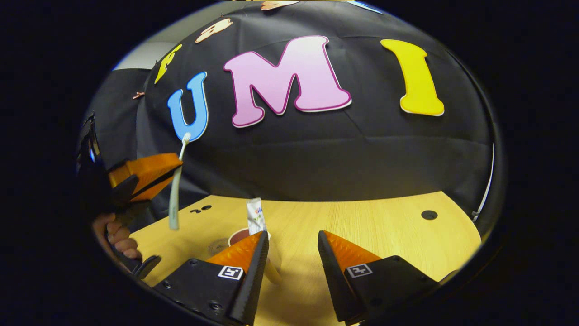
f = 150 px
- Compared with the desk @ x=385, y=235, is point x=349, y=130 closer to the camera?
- No
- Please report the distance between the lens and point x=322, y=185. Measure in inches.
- Approx. 17.8 inches
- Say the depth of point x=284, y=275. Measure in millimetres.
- Approx. 195 millimetres
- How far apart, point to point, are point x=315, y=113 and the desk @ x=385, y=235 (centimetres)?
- Approx. 37.7 centimetres
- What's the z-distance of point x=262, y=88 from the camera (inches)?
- Approx. 14.0 inches
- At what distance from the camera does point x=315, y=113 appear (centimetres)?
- Approx. 34.8 centimetres
